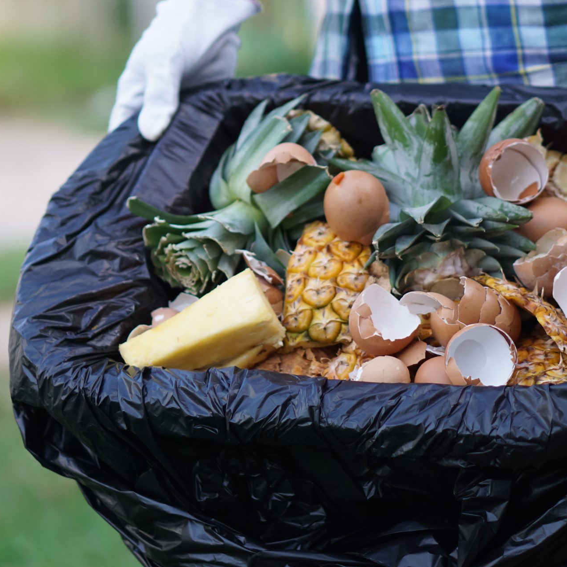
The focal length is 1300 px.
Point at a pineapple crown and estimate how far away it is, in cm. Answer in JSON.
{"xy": [444, 176], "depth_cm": 102.3}
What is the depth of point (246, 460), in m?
0.85
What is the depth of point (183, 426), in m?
0.84
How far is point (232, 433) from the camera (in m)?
0.83
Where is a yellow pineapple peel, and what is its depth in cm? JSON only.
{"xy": [544, 317], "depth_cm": 90.9}
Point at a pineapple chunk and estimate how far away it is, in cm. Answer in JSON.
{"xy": [209, 328], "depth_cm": 90.7}
